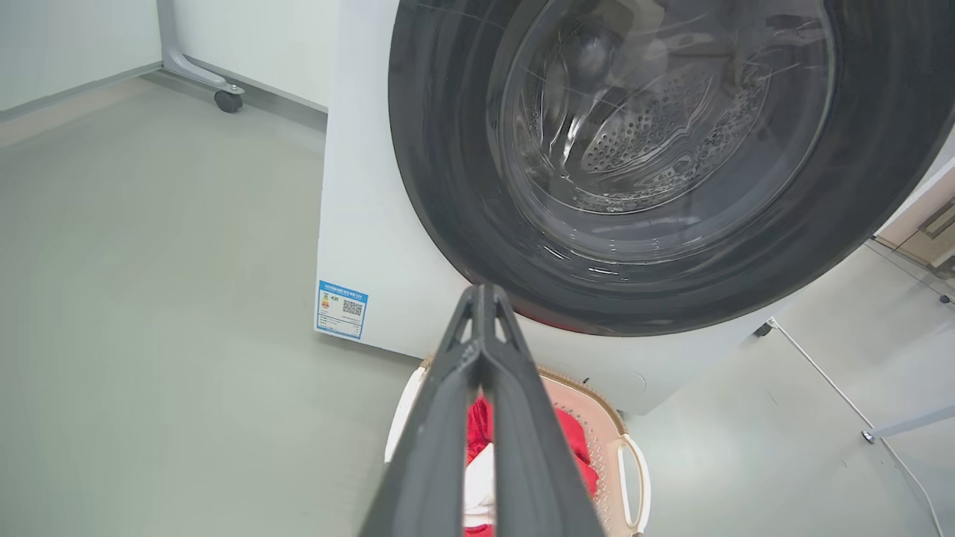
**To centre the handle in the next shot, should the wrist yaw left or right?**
right

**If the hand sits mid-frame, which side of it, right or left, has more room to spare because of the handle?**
left

